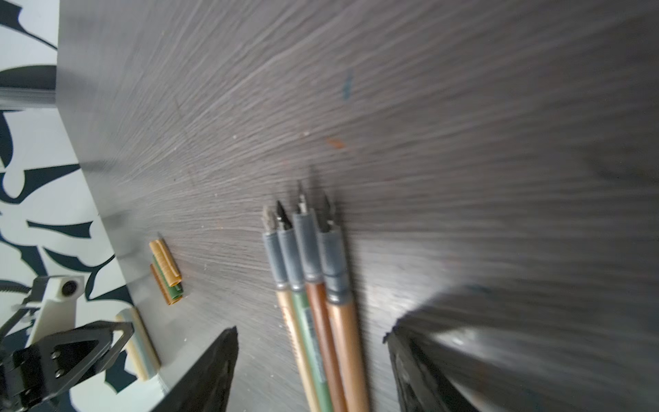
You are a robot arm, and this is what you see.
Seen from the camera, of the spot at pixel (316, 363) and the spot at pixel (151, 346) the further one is the spot at pixel (151, 346).
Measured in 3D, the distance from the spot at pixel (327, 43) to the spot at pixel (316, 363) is 14 centimetres.
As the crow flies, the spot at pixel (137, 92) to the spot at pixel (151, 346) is 64 centimetres.
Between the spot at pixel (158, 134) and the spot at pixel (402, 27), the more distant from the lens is the spot at pixel (158, 134).
